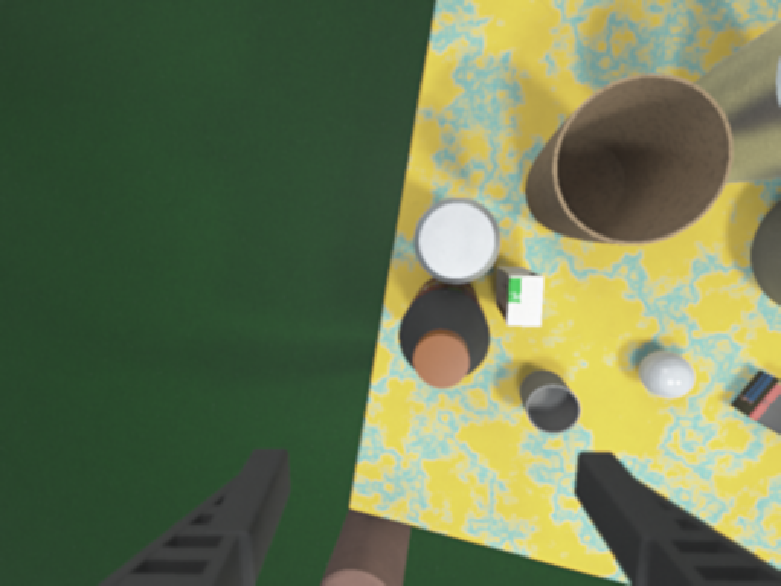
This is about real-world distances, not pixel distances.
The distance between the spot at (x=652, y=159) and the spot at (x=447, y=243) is 0.18 meters.
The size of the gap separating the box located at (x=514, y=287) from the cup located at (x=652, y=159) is 0.03 meters.
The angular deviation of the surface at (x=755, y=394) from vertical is 1°.
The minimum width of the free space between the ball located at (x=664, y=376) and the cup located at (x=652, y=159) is 0.11 meters.
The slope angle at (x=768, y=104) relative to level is 90°.
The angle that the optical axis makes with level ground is 78°.
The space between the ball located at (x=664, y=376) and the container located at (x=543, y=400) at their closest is 0.06 meters.
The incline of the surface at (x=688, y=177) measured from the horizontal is 89°.
